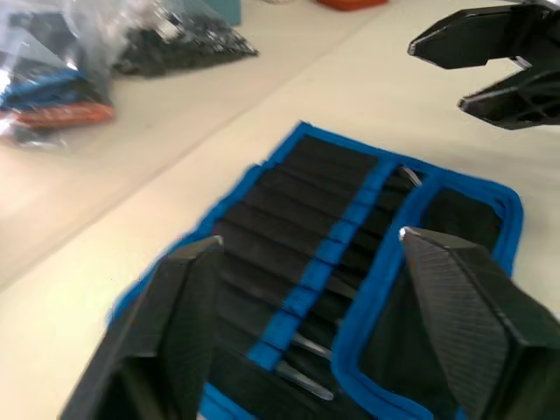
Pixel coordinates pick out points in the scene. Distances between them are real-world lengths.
How far is it from the spot at pixel (373, 256) over to the spot at pixel (255, 338)? My estimate is 0.079 meters.
the spot at pixel (255, 338) or the spot at pixel (449, 223) nearer to camera The spot at pixel (255, 338) is closer to the camera.
Determine whether the spot at pixel (373, 256) is located at a distance greater than 0.5 meters from the camera. (yes/no) no
Camera-to-spot at pixel (407, 232) range? Roughly 0.095 meters.
Next, the distance between the spot at pixel (407, 232) and the spot at pixel (285, 223). That's roughly 0.124 meters.
Which is further into the scene, the spot at pixel (319, 279) or the spot at pixel (224, 353)? I think the spot at pixel (319, 279).
Distance of the spot at pixel (224, 353) relative to the spot at pixel (319, 279)? It comes to 0.061 meters.
How far does the camera sit from the spot at pixel (285, 223)? Estimated at 0.214 meters.
